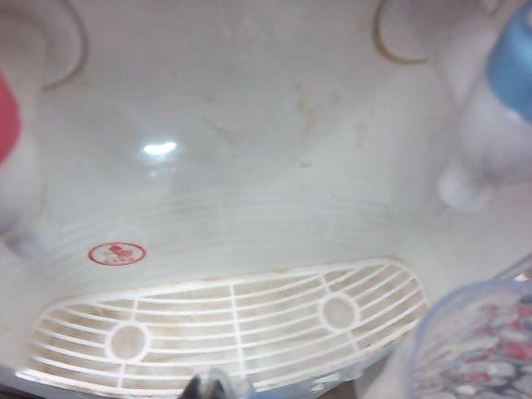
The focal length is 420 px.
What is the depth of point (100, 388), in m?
0.222
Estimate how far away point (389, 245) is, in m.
0.241
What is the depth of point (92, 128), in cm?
12.5
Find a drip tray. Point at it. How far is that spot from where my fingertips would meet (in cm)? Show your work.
Where the fingertips would meet: pixel (202, 391), depth ≈ 9.5 cm
Drip tray: pixel (282, 328), depth ≈ 24.2 cm
Forward = object depth - fingertip depth = 24.2 - 9.5 = 14.7 cm
Right of the fingertips ≈ 3.2 cm
Down from the fingertips ≈ 2.2 cm
Distance = sqrt(forward^2 + right^2 + down^2) = sqrt(14.7^2 + 3.2^2 + 2.2^2) = 15.2 cm
